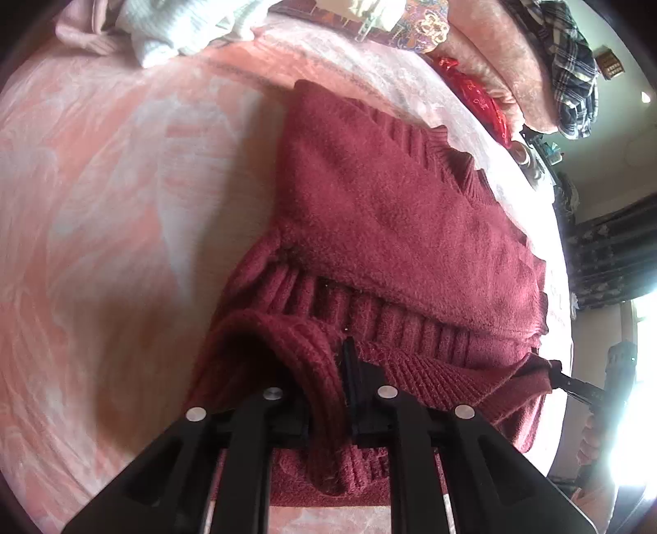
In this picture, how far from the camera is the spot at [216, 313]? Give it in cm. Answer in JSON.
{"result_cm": 13}
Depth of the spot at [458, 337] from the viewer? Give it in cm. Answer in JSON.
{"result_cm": 21}
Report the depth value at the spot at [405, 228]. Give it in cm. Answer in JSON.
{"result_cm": 19}
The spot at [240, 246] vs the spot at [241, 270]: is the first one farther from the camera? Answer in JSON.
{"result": true}
